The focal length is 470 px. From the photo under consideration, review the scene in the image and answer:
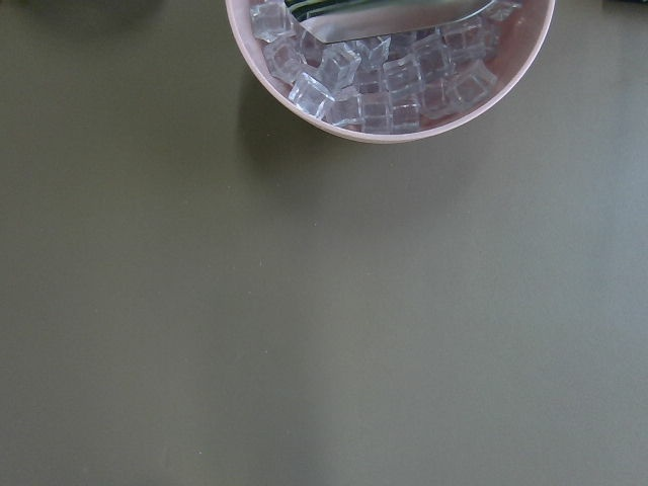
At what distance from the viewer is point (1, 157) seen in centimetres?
38.3

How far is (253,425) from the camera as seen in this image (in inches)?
14.52

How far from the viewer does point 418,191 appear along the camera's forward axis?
0.371 meters

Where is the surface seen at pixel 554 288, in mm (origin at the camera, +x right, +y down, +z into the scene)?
(179, 36, 365)

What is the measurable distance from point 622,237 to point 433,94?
7.56 inches

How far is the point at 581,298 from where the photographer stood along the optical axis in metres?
0.364

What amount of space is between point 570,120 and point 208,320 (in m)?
0.328

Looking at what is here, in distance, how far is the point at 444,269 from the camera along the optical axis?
0.369 metres

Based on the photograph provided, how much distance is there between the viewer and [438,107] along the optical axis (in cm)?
31.3

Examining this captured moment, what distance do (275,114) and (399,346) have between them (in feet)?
0.686

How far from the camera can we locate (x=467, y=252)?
1.209 ft

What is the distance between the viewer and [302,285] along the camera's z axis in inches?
14.63

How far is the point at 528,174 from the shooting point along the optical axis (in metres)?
0.369

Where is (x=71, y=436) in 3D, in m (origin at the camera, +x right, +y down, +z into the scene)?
(-0.203, 0.156, 0.373)

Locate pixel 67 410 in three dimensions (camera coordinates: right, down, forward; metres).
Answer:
(-0.206, 0.135, 0.374)

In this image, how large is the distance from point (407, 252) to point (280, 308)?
110 millimetres

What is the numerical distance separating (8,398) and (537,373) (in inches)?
16.56

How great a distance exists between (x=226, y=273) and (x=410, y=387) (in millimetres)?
170
